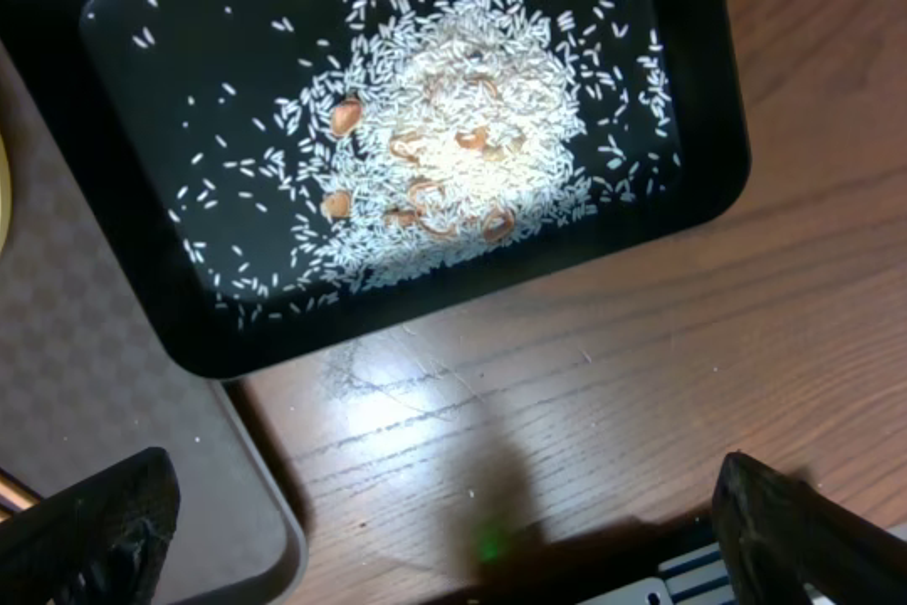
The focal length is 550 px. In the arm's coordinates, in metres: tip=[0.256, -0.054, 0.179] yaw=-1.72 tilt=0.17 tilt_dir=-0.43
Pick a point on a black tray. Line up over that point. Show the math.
Black tray: at (220, 352)
Where the gripper would land: (422, 272)
Offset right in the image ~ -0.102 m
Offset up in the image ~ -0.038 m
Image right, in the arm's axes = (cos(yaw), sin(yaw)) = (cos(-1.72), sin(-1.72)) = (-0.149, -0.989)
Image up, in the arm's axes = (-sin(yaw), cos(yaw)) = (0.989, -0.149)
Move = offset right * image right + offset up * image up = -0.102 * (-0.149, -0.989) + (-0.038) * (0.989, -0.149) = (-0.022, 0.107) m
Goal = tip + move = (0.256, -0.054) + (-0.022, 0.107) = (0.234, 0.053) m
Length of the move = sqrt((-0.022)**2 + 0.107**2) = 0.109 m
Lined up before moving (within 0.02 m)? 0.109 >= 0.02, so no
